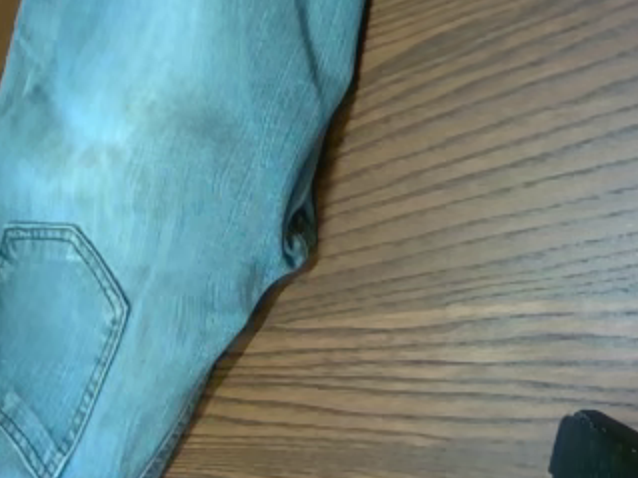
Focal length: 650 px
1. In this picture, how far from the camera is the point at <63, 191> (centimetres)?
Approximately 37.3 centimeters.
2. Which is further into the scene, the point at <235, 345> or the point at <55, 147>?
the point at <55, 147>
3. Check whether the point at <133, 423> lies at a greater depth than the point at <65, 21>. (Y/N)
N
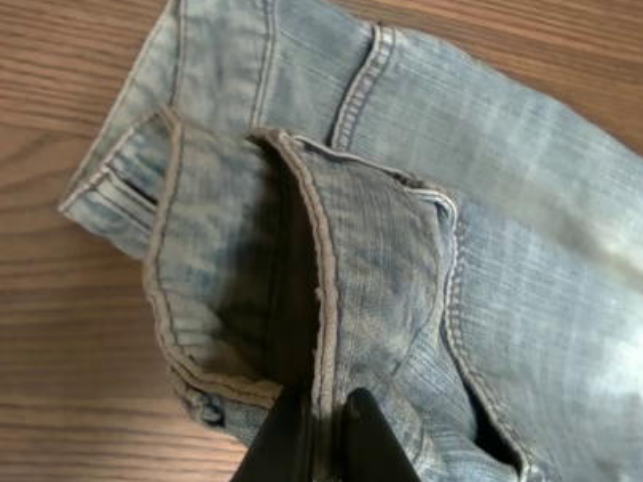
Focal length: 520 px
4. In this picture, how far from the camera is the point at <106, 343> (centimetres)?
Approximately 24.8 centimeters.
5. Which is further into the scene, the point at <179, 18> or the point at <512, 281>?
the point at <512, 281>
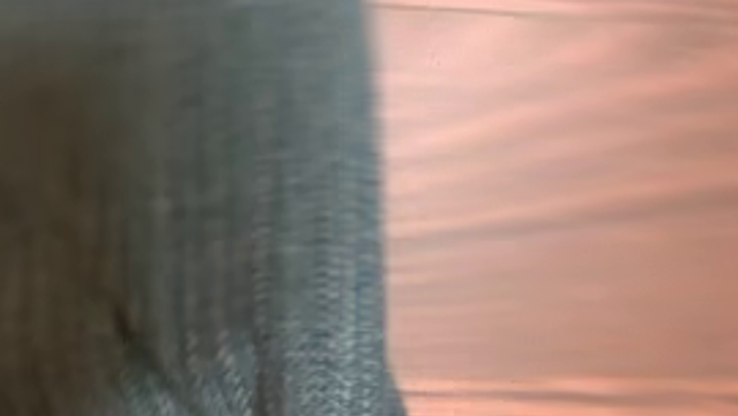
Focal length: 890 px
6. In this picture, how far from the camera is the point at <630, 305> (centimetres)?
Approximately 30.6 centimeters.
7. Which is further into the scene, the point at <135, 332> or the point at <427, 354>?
the point at <427, 354>
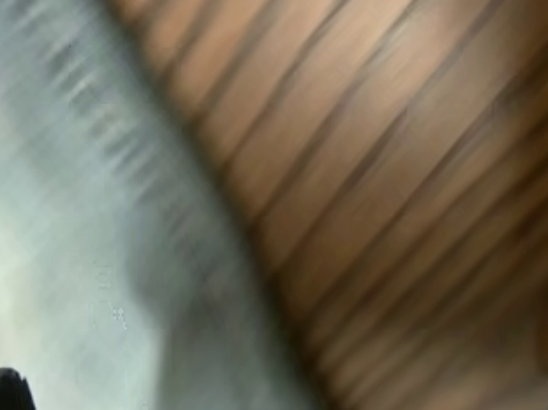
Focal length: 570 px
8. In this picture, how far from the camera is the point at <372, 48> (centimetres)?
Approximately 9.2 centimeters.
